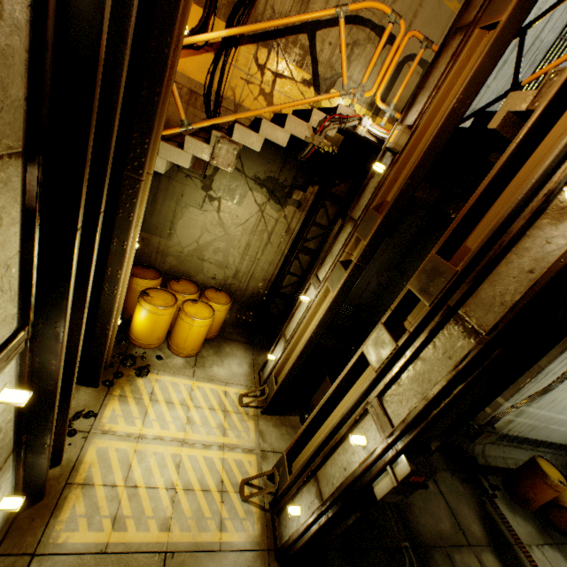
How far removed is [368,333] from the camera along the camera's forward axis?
959 cm

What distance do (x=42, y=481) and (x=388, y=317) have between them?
4.78 metres

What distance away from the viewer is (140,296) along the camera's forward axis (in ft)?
19.6

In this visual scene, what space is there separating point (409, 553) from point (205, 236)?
310 inches

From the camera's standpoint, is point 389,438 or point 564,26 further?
point 564,26

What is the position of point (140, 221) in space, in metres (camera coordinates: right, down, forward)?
(-2.15, -0.92, 4.25)

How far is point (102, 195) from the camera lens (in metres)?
2.37

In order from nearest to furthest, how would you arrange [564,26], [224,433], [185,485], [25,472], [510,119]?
1. [25,472]
2. [510,119]
3. [185,485]
4. [224,433]
5. [564,26]

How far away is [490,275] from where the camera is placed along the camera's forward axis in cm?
261

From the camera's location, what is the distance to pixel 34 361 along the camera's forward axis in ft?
8.54

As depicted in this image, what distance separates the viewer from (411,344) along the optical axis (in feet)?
10.5

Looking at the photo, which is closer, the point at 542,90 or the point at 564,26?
the point at 542,90

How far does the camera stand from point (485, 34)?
366 cm

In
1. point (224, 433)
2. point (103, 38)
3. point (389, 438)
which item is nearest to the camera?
point (103, 38)

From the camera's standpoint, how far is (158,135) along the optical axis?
372 centimetres

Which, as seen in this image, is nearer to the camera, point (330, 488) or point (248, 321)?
point (330, 488)

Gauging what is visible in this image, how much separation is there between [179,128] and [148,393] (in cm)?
485

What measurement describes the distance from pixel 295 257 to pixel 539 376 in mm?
6623

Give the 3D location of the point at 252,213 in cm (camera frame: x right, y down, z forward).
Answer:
(-79, -180, 732)

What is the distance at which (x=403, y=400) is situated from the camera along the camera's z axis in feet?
10.1

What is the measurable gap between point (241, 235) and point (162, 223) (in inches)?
77.8

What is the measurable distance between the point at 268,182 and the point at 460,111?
424 centimetres

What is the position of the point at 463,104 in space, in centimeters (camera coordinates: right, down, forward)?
(232, -231, 364)
